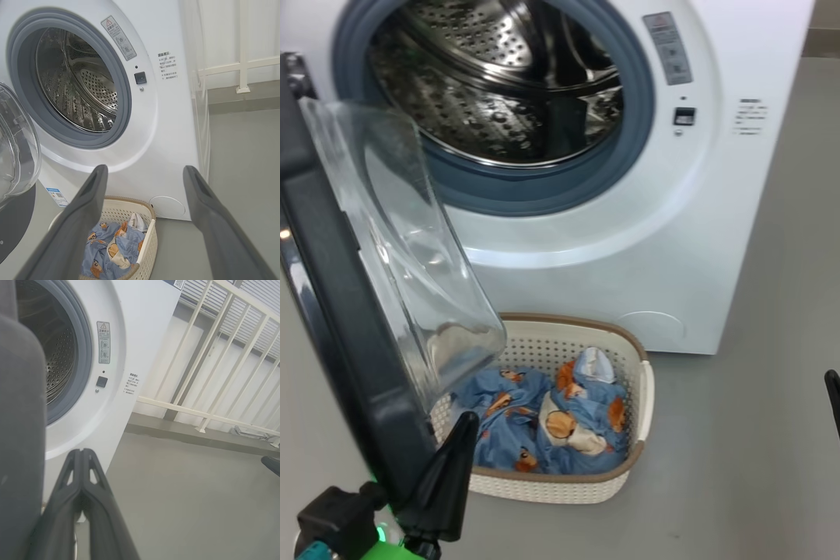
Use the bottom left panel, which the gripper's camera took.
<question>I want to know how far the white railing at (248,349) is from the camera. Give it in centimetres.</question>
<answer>177.9 cm, roughly.</answer>
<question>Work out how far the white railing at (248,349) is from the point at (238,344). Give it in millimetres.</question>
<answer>Close to 90 mm.</answer>
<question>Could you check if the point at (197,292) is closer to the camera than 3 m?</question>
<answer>Yep</answer>
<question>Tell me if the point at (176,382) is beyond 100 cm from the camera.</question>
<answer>Yep</answer>
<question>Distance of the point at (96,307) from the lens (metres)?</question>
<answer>Maybe 0.424 m.</answer>
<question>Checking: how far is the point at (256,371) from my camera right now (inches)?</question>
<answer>76.9 in or so.</answer>
